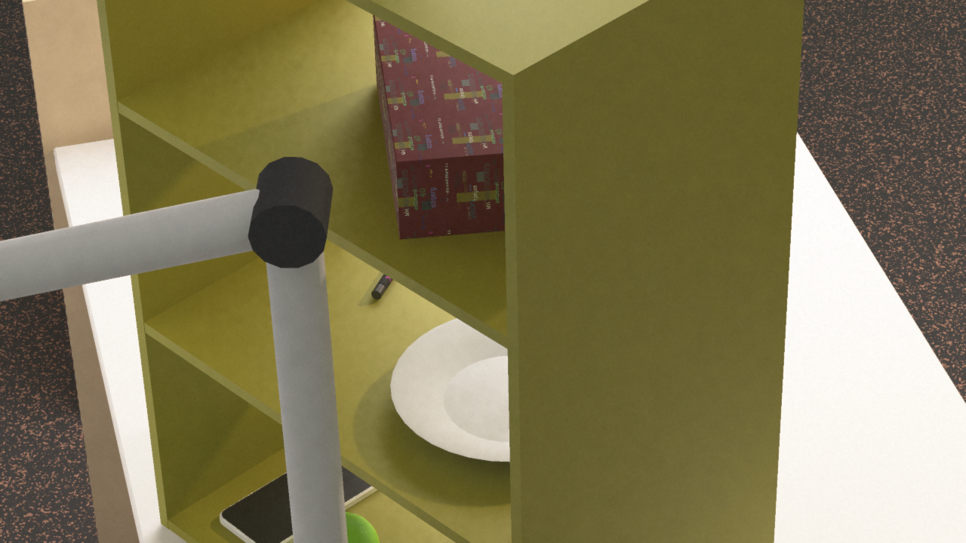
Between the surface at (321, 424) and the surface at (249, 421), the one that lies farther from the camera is the surface at (249, 421).
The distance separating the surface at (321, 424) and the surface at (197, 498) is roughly 0.50 metres.
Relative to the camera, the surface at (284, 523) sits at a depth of 2.38 metres.
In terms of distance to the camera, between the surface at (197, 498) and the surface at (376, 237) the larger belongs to the surface at (197, 498).
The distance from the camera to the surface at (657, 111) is 1.88 metres.
